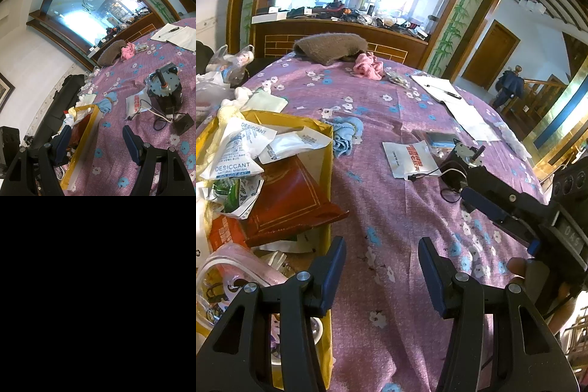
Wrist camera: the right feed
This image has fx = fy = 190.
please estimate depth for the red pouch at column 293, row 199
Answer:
Close to 13.8 centimeters.
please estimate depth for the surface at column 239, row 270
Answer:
Close to 7.5 centimeters.
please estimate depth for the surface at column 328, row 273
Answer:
Close to 7.9 centimeters.
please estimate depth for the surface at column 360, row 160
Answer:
Close to 26.4 centimeters.
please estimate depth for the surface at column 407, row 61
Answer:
Close to 98.8 centimeters.
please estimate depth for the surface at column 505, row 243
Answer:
Close to 27.7 centimeters.
